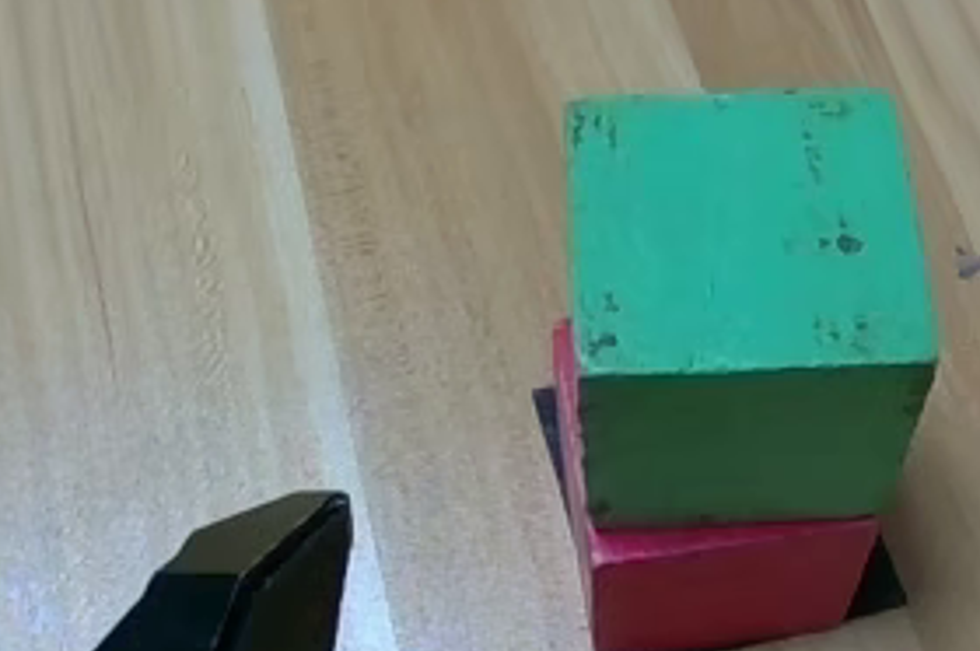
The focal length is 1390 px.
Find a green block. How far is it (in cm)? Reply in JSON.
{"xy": [757, 337], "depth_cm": 15.4}
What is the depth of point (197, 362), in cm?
24.8
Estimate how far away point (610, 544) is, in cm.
18.9
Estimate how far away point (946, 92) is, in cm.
28.1
